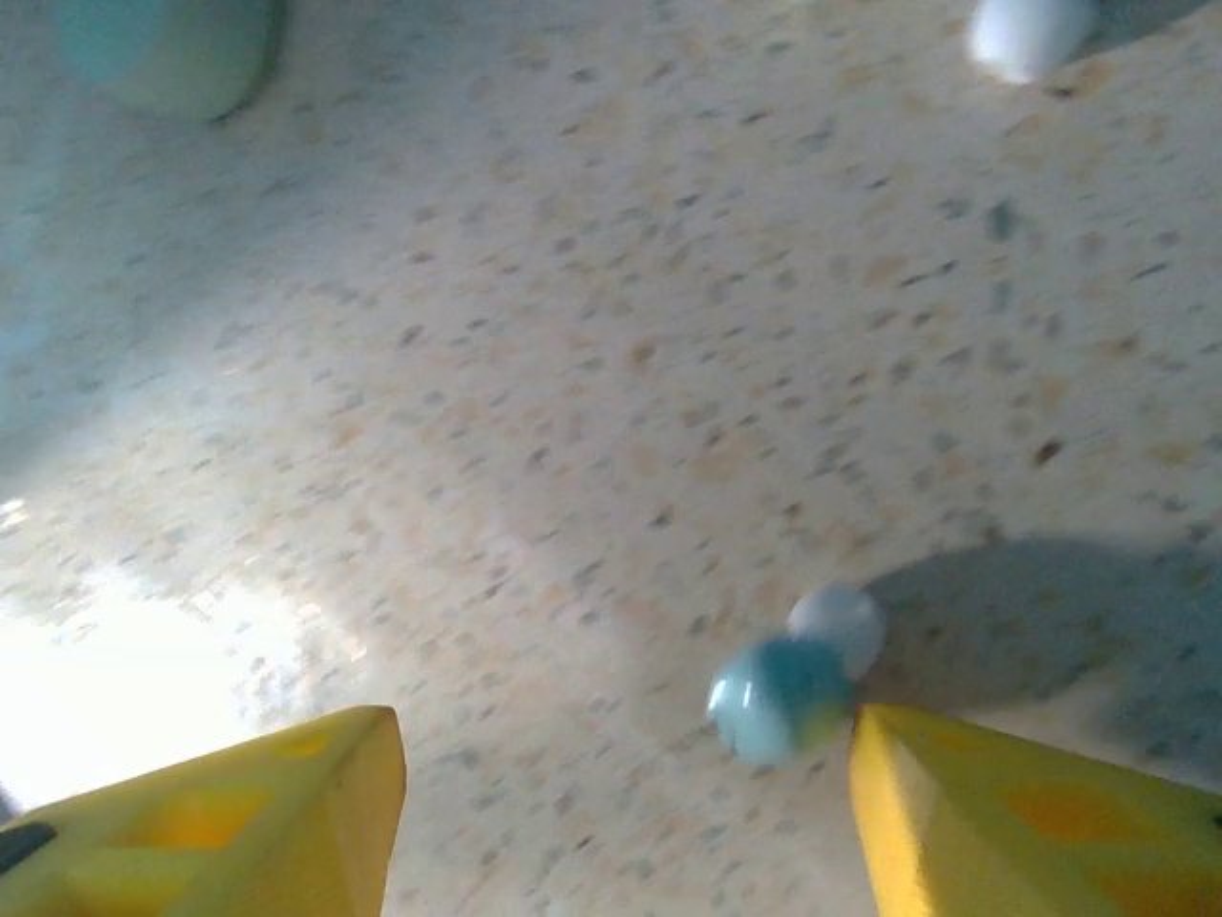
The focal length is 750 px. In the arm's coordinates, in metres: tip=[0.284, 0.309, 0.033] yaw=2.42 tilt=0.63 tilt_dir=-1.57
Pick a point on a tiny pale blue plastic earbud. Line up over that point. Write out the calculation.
Tiny pale blue plastic earbud: at (776, 700)
Spot straight below the gripper: (692, 690)
Offset right in the image ≈ 0.016 m
Offset up in the image ≈ 0.003 m
Image right, in the arm's axes = (cos(yaw), sin(yaw)) = (cos(2.42), sin(2.42)) = (-0.751, 0.661)
Image up, in the arm's axes = (-sin(yaw), cos(yaw)) = (-0.661, -0.751)
Move = offset right × image right + offset up × image up = 0.016 × (-0.751, 0.661) + 0.003 × (-0.661, -0.751) = (-0.014, 0.008) m
Goal = tip + move = (0.284, 0.309) + (-0.014, 0.008) = (0.270, 0.317) m
Distance to move = √((-0.014)² + 0.008²) = 0.016 m
Lined up to begin with (within 0.02 m)? 0.016 < 0.02, so yes
